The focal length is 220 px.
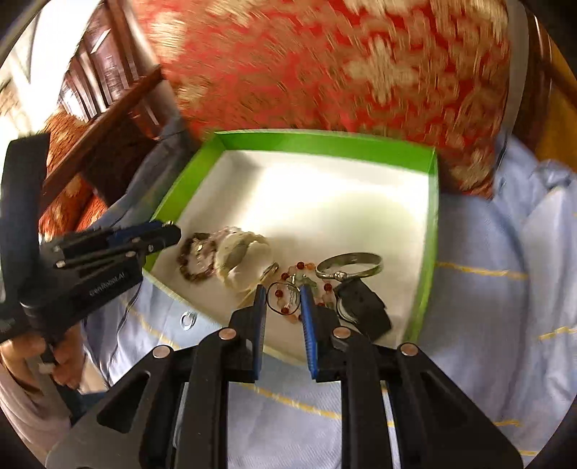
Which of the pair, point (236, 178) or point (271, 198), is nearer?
point (271, 198)

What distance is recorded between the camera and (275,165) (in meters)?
0.281

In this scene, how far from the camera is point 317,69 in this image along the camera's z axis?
0.148m

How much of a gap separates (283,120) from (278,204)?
0.329 ft

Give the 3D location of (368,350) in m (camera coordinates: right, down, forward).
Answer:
(0.029, 0.040, 0.066)

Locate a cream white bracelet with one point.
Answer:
(241, 256)

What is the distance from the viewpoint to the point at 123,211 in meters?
0.249

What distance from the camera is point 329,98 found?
169 millimetres

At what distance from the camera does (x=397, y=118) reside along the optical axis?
156 millimetres

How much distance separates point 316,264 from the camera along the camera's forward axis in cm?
21.6

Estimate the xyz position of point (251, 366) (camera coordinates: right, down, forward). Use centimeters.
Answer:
(-1.2, 4.5, 6.6)

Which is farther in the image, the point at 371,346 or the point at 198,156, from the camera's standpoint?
the point at 198,156

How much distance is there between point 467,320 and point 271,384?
0.627ft

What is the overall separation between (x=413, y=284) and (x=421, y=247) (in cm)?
3.9

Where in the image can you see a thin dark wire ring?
(282,299)

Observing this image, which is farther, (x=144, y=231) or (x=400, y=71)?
(x=144, y=231)

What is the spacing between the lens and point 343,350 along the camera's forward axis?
0.231 ft

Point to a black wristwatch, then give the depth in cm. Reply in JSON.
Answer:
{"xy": [362, 307], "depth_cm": 12.6}

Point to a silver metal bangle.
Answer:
(348, 265)

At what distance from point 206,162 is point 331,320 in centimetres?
25.9

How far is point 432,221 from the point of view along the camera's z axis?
139 mm
